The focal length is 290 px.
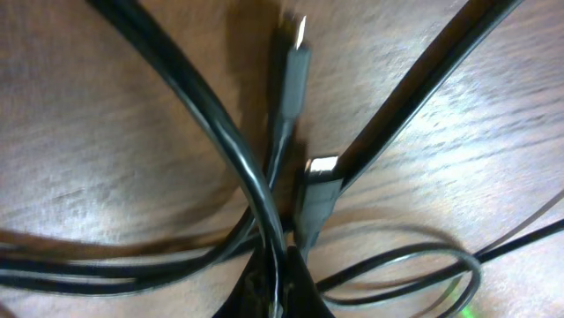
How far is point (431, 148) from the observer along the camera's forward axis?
0.383 feet

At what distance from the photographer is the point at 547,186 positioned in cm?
14.9

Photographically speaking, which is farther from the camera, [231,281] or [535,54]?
[231,281]

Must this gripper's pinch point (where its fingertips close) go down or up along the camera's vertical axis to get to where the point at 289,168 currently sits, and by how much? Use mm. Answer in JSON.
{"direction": "up", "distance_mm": 30}

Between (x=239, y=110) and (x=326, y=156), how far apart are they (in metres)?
0.038

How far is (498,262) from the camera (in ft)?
0.629

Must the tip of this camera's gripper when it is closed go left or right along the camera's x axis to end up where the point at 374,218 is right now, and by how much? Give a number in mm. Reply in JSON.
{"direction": "right", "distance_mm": 45}

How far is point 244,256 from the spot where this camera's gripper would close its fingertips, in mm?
44

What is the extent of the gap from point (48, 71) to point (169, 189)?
0.050 meters

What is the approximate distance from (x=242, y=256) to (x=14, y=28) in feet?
0.361

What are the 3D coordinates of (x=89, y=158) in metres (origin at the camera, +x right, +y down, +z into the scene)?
(-0.062, 0.000, 0.091)

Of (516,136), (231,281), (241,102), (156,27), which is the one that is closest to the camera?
(156,27)

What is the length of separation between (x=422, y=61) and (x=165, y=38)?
3.06 inches

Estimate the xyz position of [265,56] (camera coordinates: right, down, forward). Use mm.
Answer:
(-5, -29, 82)

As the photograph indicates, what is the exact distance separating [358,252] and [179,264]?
89 mm

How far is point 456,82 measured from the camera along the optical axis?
10.0 centimetres

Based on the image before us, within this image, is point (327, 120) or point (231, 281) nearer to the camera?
point (327, 120)

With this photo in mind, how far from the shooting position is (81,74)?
7.6cm

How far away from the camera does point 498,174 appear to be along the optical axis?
0.135 meters

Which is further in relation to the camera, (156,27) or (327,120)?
(327,120)

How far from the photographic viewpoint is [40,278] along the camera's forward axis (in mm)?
113

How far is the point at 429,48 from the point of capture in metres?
0.091

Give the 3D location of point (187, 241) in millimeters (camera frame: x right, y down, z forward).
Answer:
(-41, 35, 122)

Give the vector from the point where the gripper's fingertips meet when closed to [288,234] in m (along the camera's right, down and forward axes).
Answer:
(0.004, -0.001, 0.032)

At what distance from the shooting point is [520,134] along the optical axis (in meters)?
0.122

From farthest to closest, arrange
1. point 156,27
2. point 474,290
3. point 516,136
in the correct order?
point 474,290
point 516,136
point 156,27

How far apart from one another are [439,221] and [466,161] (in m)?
0.039
